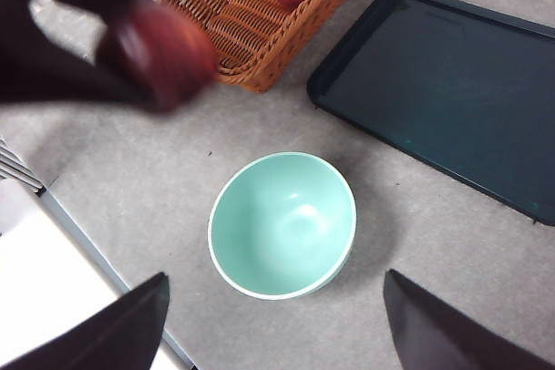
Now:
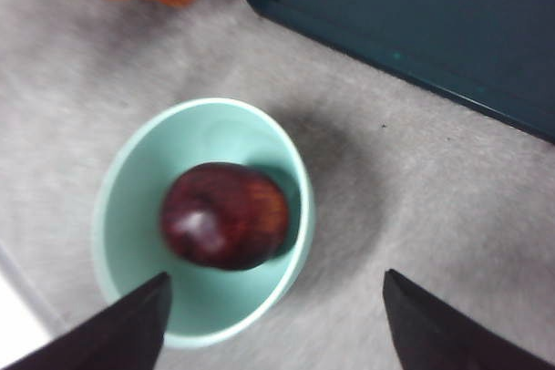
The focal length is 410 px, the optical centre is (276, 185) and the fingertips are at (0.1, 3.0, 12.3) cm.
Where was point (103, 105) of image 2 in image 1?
[194, 153]
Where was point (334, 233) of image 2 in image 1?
[361, 250]
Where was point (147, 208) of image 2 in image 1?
[233, 221]
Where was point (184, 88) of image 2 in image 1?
[258, 147]
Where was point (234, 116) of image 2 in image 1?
[306, 164]
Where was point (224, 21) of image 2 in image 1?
[290, 106]
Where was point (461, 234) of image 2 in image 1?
[445, 254]
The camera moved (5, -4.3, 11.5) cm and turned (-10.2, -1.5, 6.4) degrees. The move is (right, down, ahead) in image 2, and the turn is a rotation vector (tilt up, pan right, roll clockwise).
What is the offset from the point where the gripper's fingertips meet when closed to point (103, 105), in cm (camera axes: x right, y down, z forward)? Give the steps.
Same point in image 1: (194, 153)
Lens distortion: small
With the camera's turn undone = (194, 153) rotated by (10.2, 1.5, -6.4) degrees = (196, 87)
Disparity in x = 196 - 103 = 93 px
Pixels from centre = 196 - 276 = -80 px
Depth = (focal length × move right - pixels from centre × move ahead) / disparity = (410 × 5 - (-80) × 11.5) / 93 = (2050 - (-920)) / 93 = 2970 / 93 = 31.9 cm
Right of the camera = (x - centre x) × depth / focal length = (103 - 276) × 31.9 / 410 = -13.5 cm
Down from the camera = (y - centre y) × depth / focal length = (105 - 185) × 31.9 / 410 = -6.2 cm
Offset = (right, down, depth) - fingertips = (-13.5, -6.2, 31.9) - (0.1, 3.0, 12.3) = (-13.6, -9.2, 19.6) cm
Would closing now pinch that exact spot? no
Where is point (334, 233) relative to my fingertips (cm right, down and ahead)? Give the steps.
Same point in image 1: (361, 250)
Lens distortion: small
With the camera's turn undone = (361, 250) rotated by (10.2, 1.5, -6.4) degrees = (374, 166)
Disparity in y = 166 - 233 = -67 px
Pixels from centre = 166 - 185 = -19 px
Depth = (focal length × move down - pixels from centre × move ahead) / disparity = (410 × (-4.3) - (-19) × 11.5) / (-67) = (-1763 - (-218.5)) / (-67) = -1544.5 / (-67) = 23.1 cm
Right of the camera = (x - centre x) × depth / focal length = (334 - 276) × 23.1 / 410 = 3.3 cm
Down from the camera = (y - centre y) × depth / focal length = (233 - 185) × 23.1 / 410 = 2.7 cm
Offset = (right, down, depth) - fingertips = (3.3, 2.7, 23.1) - (0.1, 3.0, 12.3) = (3.2, -0.3, 10.8) cm
Would closing now pinch that exact spot? no
